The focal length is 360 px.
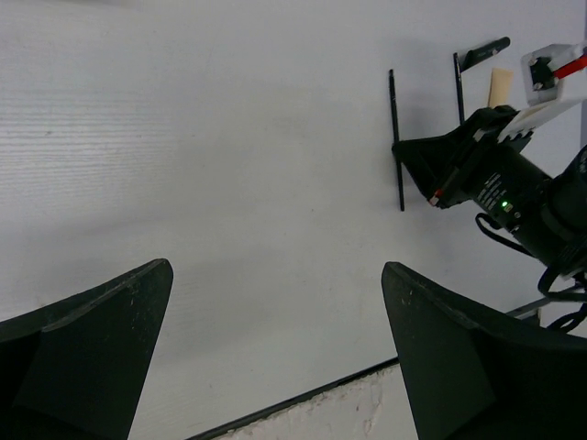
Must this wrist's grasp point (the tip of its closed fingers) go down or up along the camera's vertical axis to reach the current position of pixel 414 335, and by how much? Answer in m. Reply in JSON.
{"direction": "down", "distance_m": 0.018}

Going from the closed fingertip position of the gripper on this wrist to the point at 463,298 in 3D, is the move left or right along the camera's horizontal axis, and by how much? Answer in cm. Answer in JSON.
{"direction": "right", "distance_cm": 5.4}

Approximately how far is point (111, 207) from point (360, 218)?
0.248 metres

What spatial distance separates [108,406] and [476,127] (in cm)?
31.6

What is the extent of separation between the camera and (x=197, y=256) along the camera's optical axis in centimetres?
31.0

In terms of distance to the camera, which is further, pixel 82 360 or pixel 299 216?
pixel 299 216

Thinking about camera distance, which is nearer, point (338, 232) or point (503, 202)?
point (503, 202)

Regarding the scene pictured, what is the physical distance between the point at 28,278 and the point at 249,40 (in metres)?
0.259

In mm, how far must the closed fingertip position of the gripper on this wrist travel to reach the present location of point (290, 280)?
212

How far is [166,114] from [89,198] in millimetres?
89

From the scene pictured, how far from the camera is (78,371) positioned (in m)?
0.085

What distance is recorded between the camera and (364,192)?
396mm

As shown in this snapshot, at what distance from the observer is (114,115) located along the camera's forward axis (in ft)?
0.884

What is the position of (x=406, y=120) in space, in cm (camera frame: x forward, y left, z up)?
(41.8, -13.7, 12.3)

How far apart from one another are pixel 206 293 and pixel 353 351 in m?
0.191

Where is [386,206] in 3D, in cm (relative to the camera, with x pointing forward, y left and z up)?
(41.4, -11.1, 2.2)

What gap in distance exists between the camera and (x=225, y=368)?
1.087 ft

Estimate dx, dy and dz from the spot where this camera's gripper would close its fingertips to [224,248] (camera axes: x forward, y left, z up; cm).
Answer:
(17.2, 5.3, -0.4)

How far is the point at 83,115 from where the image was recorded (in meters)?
0.260

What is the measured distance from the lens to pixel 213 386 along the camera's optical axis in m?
0.327

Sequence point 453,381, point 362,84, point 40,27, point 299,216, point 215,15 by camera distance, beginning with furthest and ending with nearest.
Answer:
1. point 362,84
2. point 299,216
3. point 215,15
4. point 40,27
5. point 453,381

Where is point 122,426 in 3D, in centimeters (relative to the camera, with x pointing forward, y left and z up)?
(10.8, 5.1, -6.1)

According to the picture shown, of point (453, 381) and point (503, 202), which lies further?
point (503, 202)

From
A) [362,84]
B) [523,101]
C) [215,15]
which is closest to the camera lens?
[215,15]

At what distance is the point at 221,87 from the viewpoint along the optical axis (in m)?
0.308

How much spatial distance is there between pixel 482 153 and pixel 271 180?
186 millimetres

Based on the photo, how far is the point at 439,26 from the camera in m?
0.433
